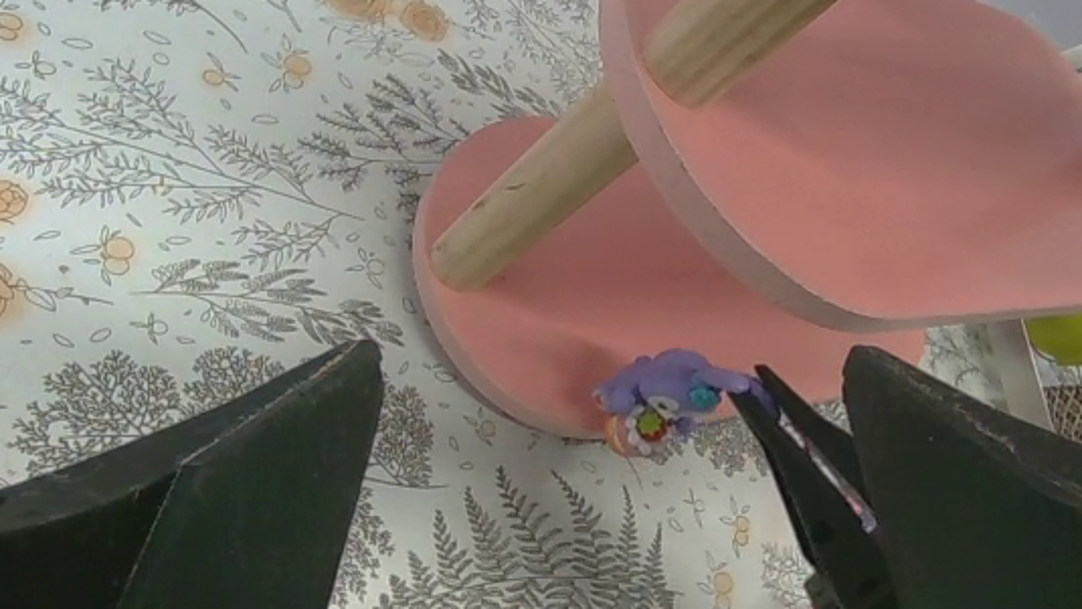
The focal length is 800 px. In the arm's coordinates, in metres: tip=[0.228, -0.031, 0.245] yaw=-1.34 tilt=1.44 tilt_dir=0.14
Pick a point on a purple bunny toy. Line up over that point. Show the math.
Purple bunny toy: at (660, 395)
Spot straight below the gripper: (278, 552)
Offset right in the image ≈ 0.120 m
Offset up in the image ≈ 0.065 m
Image right, in the arm's axes = (cos(yaw), sin(yaw)) = (cos(-1.34), sin(-1.34)) = (0.229, -0.973)
Image up, in the arm's axes = (-sin(yaw), cos(yaw)) = (0.973, 0.229)
Move = offset right × image right + offset up × image up = 0.120 × (0.229, -0.973) + 0.065 × (0.973, 0.229) = (0.091, -0.102) m
Goal = tip + move = (0.228, -0.031) + (0.091, -0.102) = (0.319, -0.133) m
Length of the move = √(0.091² + (-0.102)²) = 0.137 m
Lined up before moving (within 0.02 m)? 0.137 ≥ 0.02, so no
